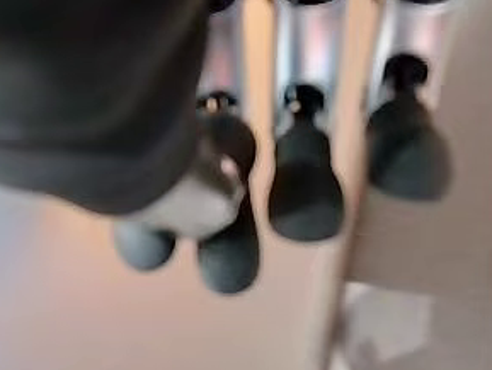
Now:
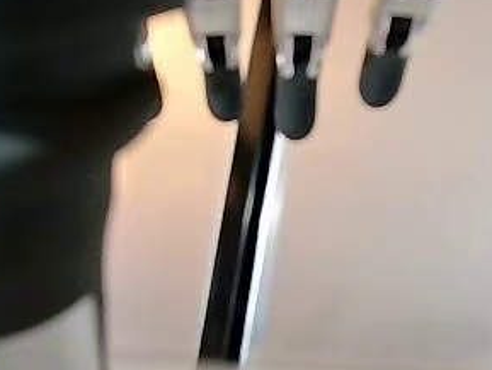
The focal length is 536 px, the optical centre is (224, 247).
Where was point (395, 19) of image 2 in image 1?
on the gripper
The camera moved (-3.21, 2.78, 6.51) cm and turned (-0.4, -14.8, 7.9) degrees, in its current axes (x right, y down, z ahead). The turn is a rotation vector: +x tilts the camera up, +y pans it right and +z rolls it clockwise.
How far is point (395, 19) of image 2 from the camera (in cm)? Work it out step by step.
Same point in image 1: it moves with the camera, so can't triangulate
Depth: about 14.9 cm
